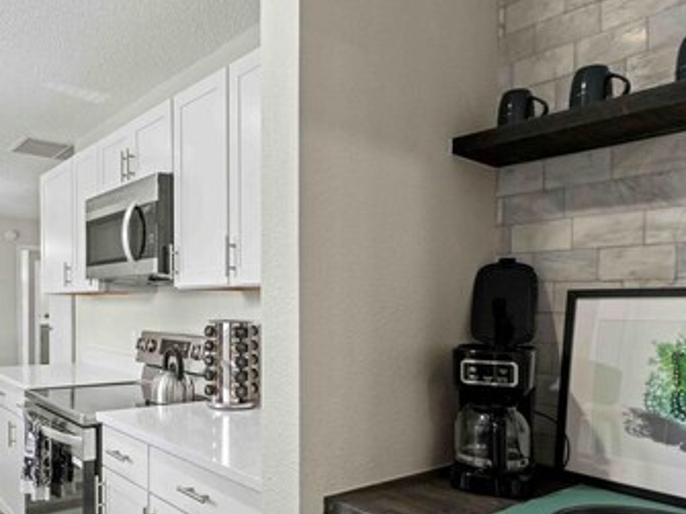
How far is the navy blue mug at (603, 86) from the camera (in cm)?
128.1
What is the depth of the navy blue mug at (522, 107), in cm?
142.3
